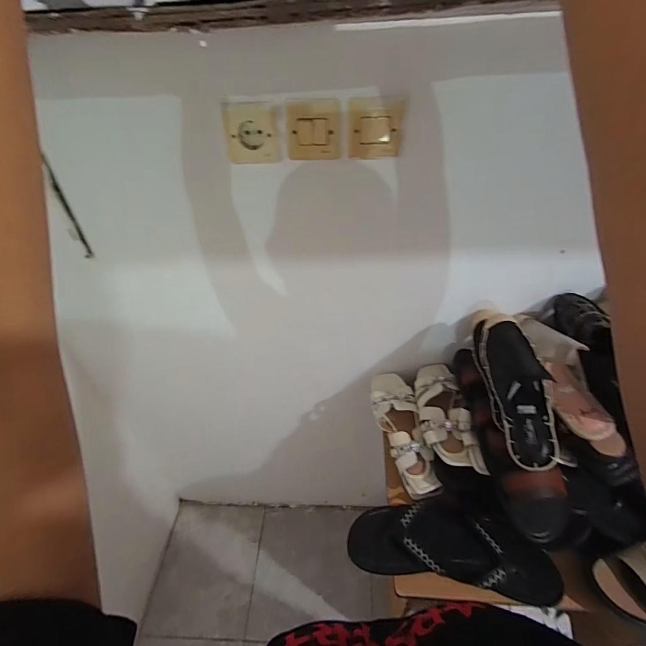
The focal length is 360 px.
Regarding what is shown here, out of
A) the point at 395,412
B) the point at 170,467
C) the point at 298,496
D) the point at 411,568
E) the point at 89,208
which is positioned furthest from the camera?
the point at 298,496

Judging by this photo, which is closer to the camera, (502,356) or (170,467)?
(502,356)

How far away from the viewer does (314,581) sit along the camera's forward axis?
1204 mm

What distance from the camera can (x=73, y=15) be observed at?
0.192m

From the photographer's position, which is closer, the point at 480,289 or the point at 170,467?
the point at 480,289

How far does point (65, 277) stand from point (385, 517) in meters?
0.740

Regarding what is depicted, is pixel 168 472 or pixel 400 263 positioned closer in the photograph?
pixel 400 263

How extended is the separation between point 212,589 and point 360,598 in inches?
19.10

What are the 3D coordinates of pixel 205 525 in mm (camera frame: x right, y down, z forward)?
(-442, 762, 1349)

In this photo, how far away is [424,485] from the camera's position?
673mm

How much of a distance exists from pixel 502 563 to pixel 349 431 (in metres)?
0.826

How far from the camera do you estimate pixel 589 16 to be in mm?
128

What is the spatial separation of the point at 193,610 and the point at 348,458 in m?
0.685

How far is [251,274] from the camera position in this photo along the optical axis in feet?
2.321

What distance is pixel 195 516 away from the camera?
4.539 ft

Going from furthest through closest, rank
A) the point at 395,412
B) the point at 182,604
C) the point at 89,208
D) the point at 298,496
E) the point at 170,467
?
the point at 298,496, the point at 182,604, the point at 170,467, the point at 395,412, the point at 89,208

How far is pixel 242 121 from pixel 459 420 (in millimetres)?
629

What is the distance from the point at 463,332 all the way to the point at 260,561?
107.4 centimetres

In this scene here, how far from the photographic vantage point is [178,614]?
1126mm

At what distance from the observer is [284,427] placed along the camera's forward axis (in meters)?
1.003

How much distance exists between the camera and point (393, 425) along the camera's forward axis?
2.525 feet

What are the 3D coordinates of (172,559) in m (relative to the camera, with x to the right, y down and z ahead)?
(-0.525, 0.827, 1.252)

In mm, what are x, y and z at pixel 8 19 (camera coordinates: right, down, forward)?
(-103, -99, 117)
